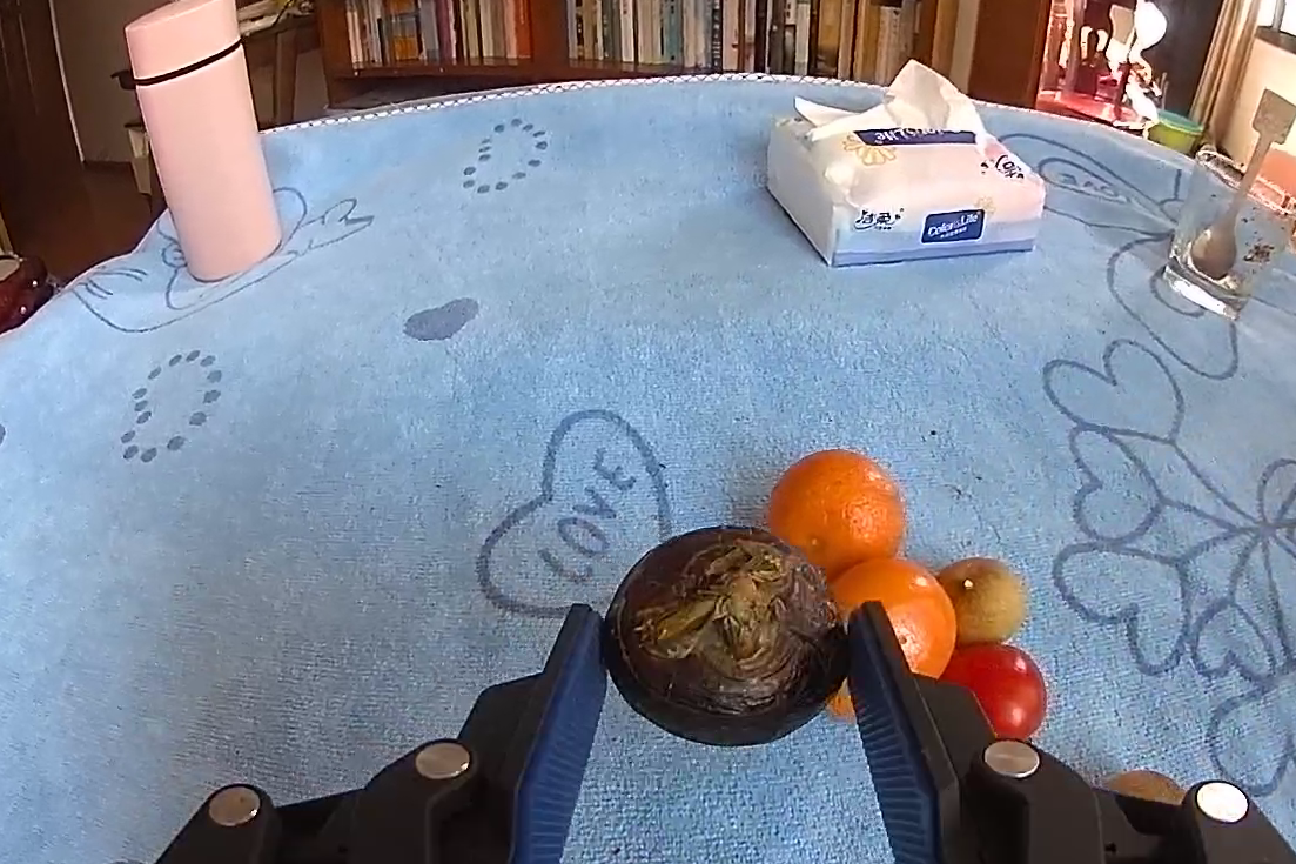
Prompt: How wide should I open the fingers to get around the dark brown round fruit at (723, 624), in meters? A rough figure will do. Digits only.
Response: 0.04

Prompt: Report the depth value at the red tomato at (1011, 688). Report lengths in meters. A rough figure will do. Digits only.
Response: 0.16

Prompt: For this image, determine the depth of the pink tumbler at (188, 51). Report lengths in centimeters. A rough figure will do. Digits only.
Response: 24

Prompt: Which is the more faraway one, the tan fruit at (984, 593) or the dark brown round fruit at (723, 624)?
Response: tan fruit

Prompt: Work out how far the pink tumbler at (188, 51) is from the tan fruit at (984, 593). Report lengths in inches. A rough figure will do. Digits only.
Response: 16

